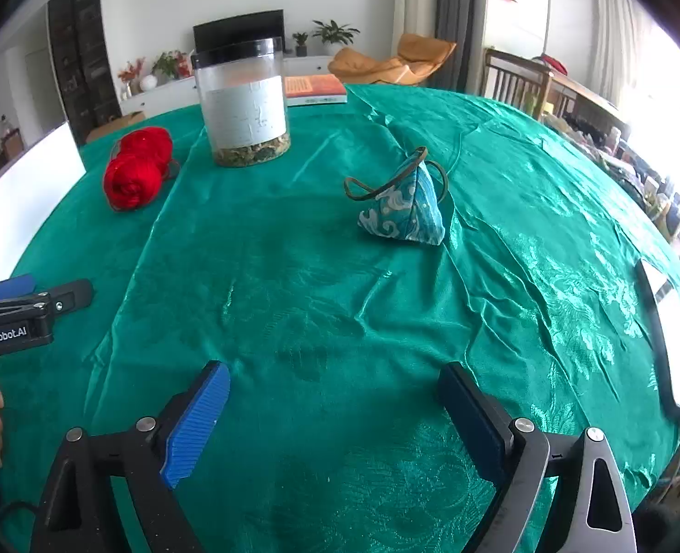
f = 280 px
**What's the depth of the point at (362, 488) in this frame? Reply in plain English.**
The depth of the point at (362, 488) is 8.6 centimetres.

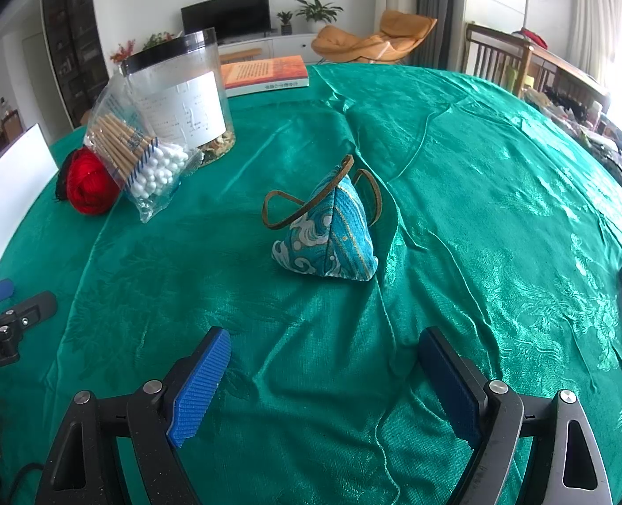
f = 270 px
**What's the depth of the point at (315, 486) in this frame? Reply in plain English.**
The depth of the point at (315, 486) is 7.8 centimetres.

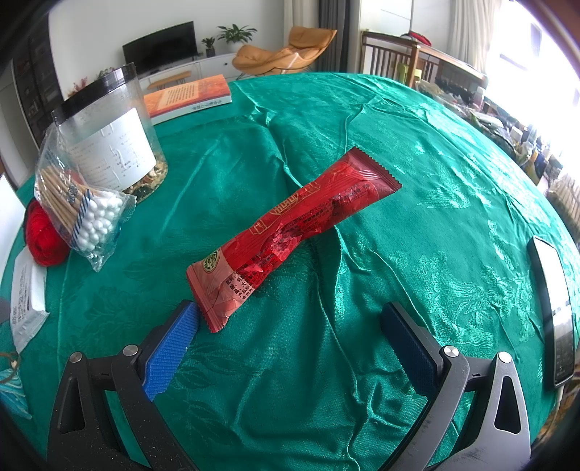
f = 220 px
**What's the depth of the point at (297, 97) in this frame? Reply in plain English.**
The depth of the point at (297, 97) is 31.1 centimetres.

